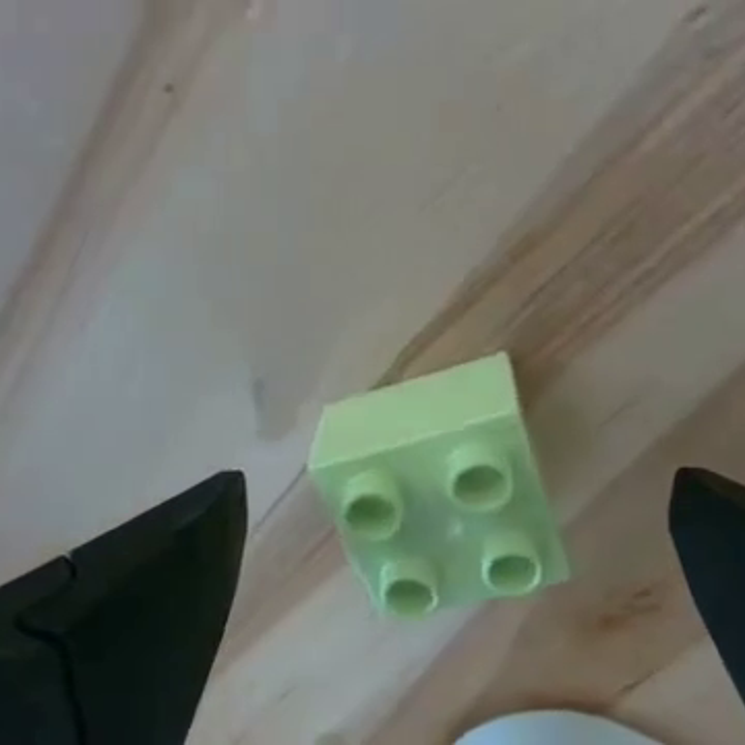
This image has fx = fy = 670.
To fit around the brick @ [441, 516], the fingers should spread 3 cm.
